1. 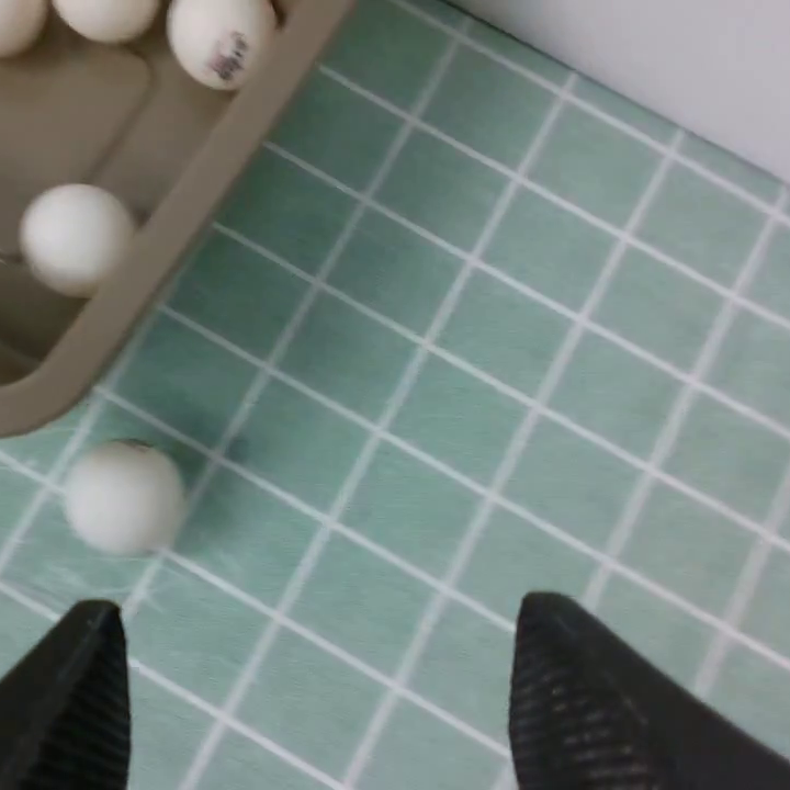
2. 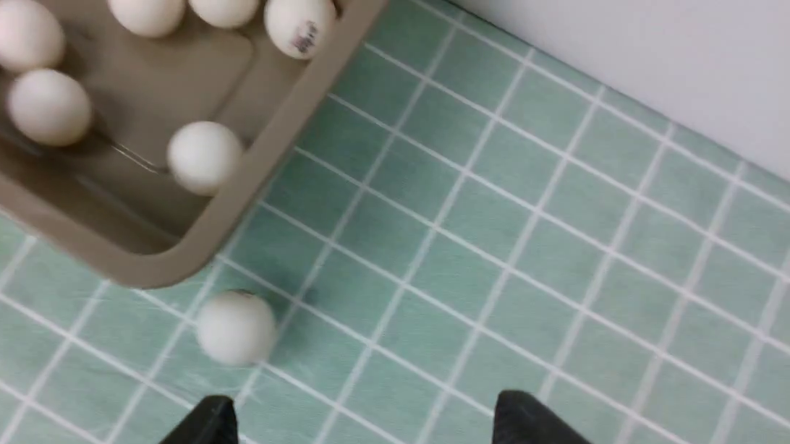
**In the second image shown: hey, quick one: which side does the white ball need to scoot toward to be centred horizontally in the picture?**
Right

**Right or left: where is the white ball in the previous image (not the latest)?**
Left

